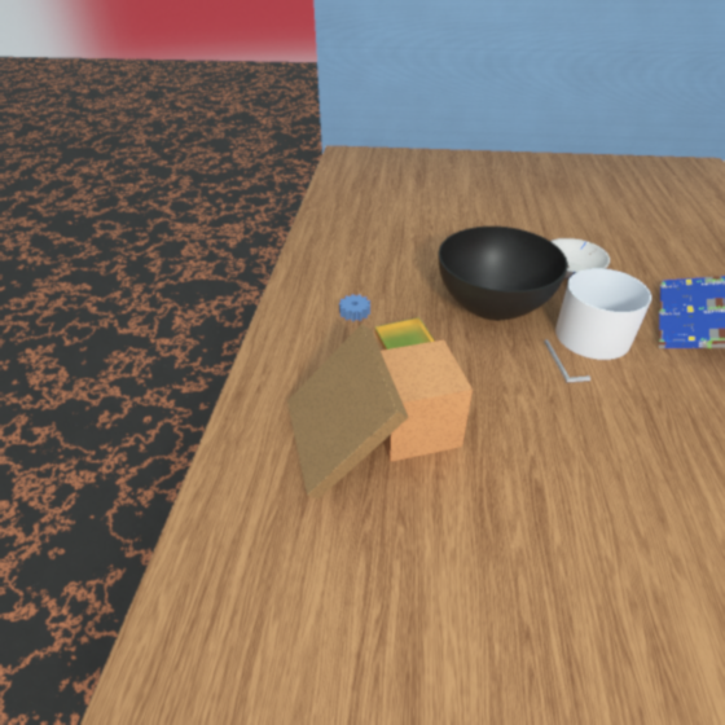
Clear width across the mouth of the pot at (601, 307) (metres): 0.100
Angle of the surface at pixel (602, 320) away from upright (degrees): 0
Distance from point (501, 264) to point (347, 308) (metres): 0.259
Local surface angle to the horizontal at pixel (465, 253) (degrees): 66
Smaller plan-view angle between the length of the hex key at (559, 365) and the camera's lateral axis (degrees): 84
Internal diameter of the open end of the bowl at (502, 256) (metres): 0.174
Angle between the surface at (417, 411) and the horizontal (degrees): 90
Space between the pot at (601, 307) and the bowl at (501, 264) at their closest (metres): 0.008
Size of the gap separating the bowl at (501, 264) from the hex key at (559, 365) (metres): 0.043
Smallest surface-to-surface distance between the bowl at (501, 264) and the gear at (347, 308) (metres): 0.110
